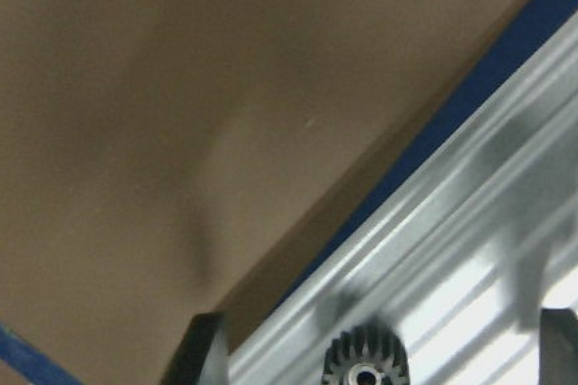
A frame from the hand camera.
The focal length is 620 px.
Getting the fingertips onto the small dark toothed bearing gear at (365, 374) requires moving 0.4 cm to the left, 0.8 cm down and 0.5 cm back.
